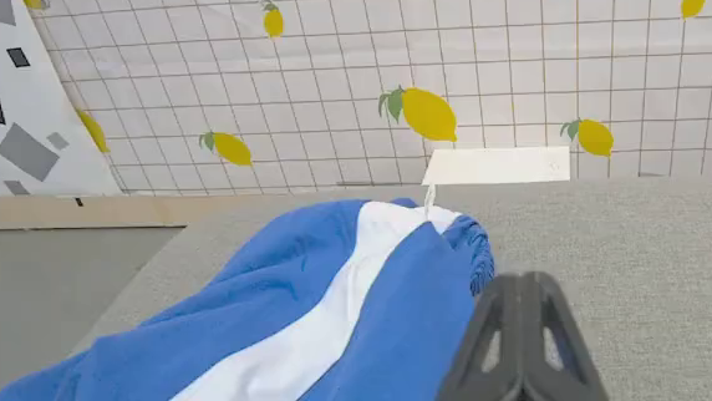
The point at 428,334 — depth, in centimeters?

Roughly 26.6 centimeters.

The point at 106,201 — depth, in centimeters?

Roughly 124.3 centimeters.

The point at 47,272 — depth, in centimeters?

Roughly 122.5 centimeters.

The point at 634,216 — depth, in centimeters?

Roughly 37.8 centimeters.

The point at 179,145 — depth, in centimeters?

Roughly 112.9 centimeters.

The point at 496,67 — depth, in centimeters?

Roughly 89.8 centimeters.

